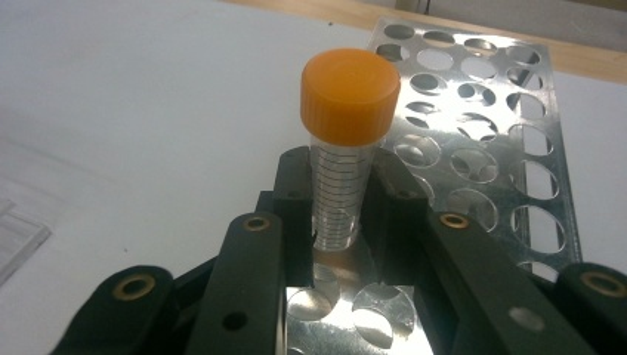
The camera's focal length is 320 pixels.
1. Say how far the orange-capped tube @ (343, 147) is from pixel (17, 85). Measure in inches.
13.2 in
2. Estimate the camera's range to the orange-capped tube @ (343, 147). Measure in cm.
6.2 cm
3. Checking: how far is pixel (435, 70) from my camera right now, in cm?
17.1 cm
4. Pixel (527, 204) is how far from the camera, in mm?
120 mm
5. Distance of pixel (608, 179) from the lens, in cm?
22.3 cm
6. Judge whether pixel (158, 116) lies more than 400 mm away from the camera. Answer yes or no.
no
